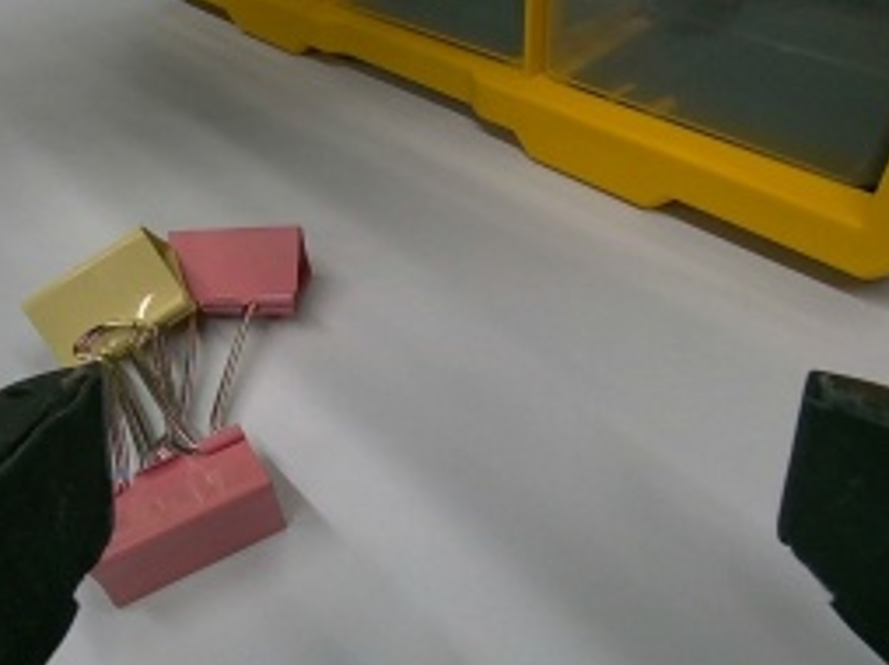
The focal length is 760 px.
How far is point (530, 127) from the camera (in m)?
0.27
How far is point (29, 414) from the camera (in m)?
0.07
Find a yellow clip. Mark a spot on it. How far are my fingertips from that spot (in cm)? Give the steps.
Where the fingertips would meet: pixel (430, 384), depth ~ 11.2 cm
Yellow clip: pixel (120, 288), depth ~ 21.2 cm
Forward = object depth - fingertip depth = 21.2 - 11.2 = 10.0 cm
Right of the fingertips ~ -7.8 cm
Down from the fingertips ~ -2.1 cm
Total distance = sqrt(forward**2 + right**2 + down**2) = sqrt(10.0**2 + (-7.8)**2 + (-2.1)**2) = 12.9 cm
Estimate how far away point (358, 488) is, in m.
0.18
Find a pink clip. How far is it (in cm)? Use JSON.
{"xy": [243, 264], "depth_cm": 22.4}
